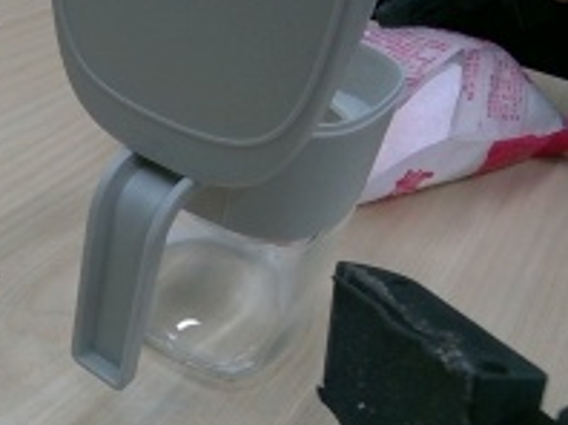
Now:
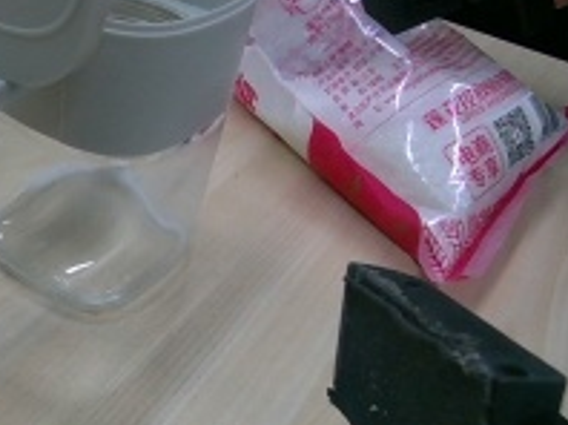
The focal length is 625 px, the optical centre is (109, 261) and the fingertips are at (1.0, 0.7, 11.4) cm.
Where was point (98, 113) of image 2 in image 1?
[269, 204]
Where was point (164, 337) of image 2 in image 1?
[300, 404]
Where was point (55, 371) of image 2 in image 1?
out of view
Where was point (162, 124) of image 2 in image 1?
[323, 214]
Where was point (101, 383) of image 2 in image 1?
out of view
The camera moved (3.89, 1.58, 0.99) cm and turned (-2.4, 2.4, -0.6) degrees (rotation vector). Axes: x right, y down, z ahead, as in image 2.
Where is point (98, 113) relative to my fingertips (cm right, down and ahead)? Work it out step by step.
Same point in image 1: (269, 204)
Lens distortion: small
With the camera's turn undone = (269, 204) rotated by (2.4, -2.4, 0.6) degrees = (243, 180)
Parallax in x = 243 - 98 = 145 px
Pixels from centre = 243 - 109 = 134 px
Depth = (focal length · move right - pixels from centre · move ahead) / parallax = (625 · 3.89 - 134 · 0.99) / 145 = (2431.25 - 132.66) / 145 = 2298.59 / 145 = 15.9 cm
Right of the camera = (x - centre x) · depth / focal length = (98 - 109) · 15.9 / 625 = -0.3 cm
Down from the camera = (y - centre y) · depth / focal length = (113 - 261) · 15.9 / 625 = -3.8 cm
From the fingertips = (right, down, depth) - fingertips = (-0.3, -3.8, 15.9) - (1.0, 0.7, 11.4) = (-1.3, -4.5, 4.5) cm
Between the fingers? no
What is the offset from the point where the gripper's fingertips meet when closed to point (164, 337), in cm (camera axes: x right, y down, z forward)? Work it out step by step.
Same point in image 1: (300, 404)
Lens distortion: small
With the camera's turn undone = (300, 404) rotated by (2.4, -2.4, 0.6) degrees = (269, 377)
Parallax in x = 269 - 164 = 105 px
Pixels from centre = 269 - 109 = 160 px
Depth = (focal length · move right - pixels from centre · move ahead) / parallax = (625 · 3.89 - 160 · 0.99) / 105 = (2431.25 - 158.4) / 105 = 2272.85 / 105 = 21.6 cm
Right of the camera = (x - centre x) · depth / focal length = (164 - 109) · 21.6 / 625 = 1.9 cm
Down from the camera = (y - centre y) · depth / focal length = (337 - 261) · 21.6 / 625 = 2.6 cm
From the fingertips = (right, down, depth) - fingertips = (1.9, 2.6, 21.6) - (1.0, 0.7, 11.4) = (0.9, 1.9, 10.2) cm
Between the fingers? no
